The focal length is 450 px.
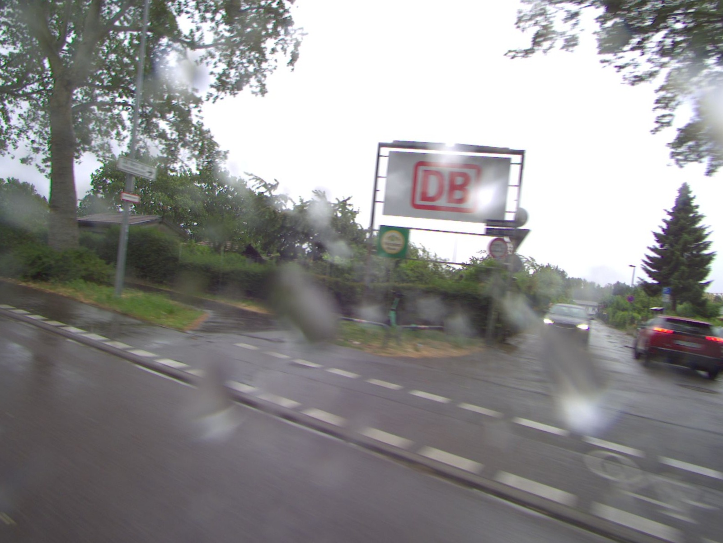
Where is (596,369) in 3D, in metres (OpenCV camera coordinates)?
(5.21, 2.11, 10.09)

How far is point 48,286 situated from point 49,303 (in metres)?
1.63

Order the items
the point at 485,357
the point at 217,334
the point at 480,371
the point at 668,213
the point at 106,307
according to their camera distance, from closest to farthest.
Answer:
the point at 480,371 < the point at 217,334 < the point at 485,357 < the point at 106,307 < the point at 668,213

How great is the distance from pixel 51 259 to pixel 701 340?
18747 millimetres

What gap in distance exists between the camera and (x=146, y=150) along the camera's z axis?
70.9 feet

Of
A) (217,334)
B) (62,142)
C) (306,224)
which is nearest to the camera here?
(217,334)

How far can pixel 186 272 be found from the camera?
60.6 ft

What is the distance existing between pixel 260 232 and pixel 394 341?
912 inches

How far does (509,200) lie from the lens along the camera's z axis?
14.1 metres

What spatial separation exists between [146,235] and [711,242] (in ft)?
114

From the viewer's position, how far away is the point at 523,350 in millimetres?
12312

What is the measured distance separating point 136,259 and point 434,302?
14.0 metres

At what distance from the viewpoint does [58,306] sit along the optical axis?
13.4m

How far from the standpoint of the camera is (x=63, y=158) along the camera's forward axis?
14300 millimetres

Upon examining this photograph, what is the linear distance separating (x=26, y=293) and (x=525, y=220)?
15.5 meters

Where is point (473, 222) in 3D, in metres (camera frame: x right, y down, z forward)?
(3.12, -1.30, 12.62)

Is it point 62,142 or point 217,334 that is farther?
point 62,142

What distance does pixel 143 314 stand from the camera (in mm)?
9798

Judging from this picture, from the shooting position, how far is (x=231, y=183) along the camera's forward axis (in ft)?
235

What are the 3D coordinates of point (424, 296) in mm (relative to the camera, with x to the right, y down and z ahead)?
(1906, 742, 13719)

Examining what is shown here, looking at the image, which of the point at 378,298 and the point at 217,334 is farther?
the point at 378,298

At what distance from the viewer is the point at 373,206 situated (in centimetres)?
1456

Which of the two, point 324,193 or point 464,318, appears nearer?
point 464,318
